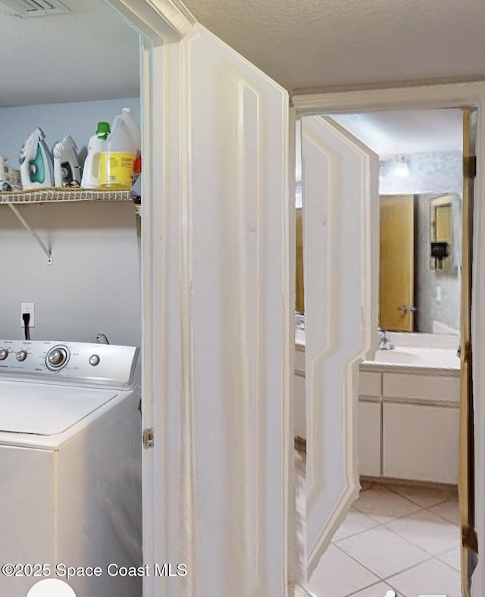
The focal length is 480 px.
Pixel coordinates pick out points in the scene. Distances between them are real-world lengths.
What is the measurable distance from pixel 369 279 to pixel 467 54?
1.75 meters

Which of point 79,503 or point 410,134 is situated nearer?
point 79,503

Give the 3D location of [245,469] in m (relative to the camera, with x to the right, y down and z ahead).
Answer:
(0.01, 0.50, 1.41)

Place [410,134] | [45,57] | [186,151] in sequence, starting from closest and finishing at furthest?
[186,151]
[45,57]
[410,134]

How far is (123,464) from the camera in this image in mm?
1666

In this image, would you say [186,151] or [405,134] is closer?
[186,151]

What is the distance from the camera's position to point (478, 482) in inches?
67.7

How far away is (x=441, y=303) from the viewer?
306 cm

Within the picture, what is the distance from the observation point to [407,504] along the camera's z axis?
2.88m

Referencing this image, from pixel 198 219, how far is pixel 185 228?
5 centimetres

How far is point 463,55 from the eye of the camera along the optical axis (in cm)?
147

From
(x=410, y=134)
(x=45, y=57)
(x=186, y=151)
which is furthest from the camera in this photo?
(x=410, y=134)

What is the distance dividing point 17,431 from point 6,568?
1.19 feet

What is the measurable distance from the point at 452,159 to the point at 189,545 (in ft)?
8.91

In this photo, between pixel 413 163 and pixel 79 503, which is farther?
pixel 413 163

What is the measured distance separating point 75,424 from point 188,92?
3.31 ft

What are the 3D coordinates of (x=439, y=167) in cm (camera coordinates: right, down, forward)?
(125, -83, 304)

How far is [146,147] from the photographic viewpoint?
1278 millimetres

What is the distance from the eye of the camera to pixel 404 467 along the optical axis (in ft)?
9.67

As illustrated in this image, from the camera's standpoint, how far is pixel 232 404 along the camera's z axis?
1.37 meters

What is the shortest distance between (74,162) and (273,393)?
1268 mm

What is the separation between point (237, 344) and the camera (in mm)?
1378

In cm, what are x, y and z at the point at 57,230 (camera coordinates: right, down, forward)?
(-83, -30, 215)
